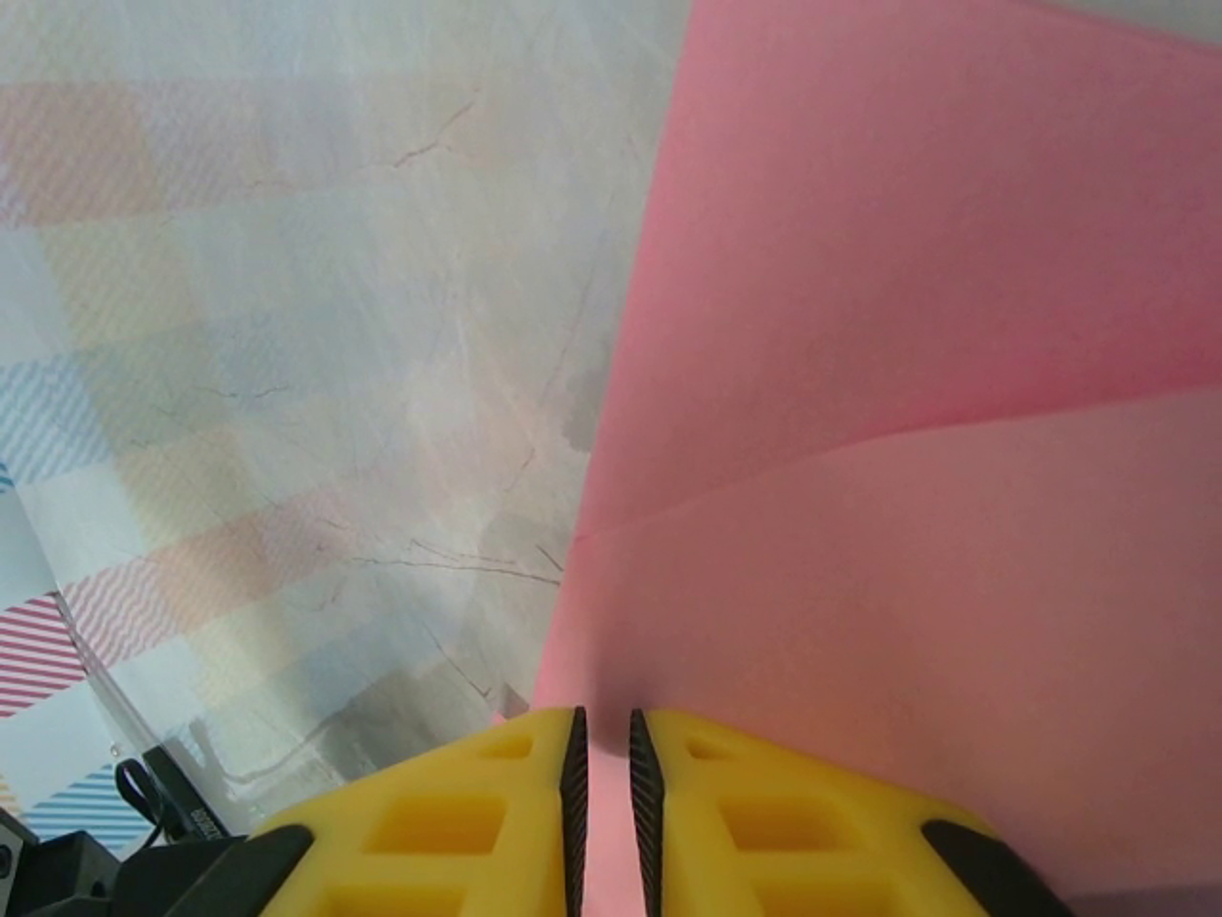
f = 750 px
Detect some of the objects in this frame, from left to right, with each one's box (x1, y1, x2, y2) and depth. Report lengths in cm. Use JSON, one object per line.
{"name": "clear plastic sheet", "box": [0, 0, 687, 831], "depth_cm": 11.5}
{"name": "pink paper sheet", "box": [535, 0, 1222, 894], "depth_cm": 5.7}

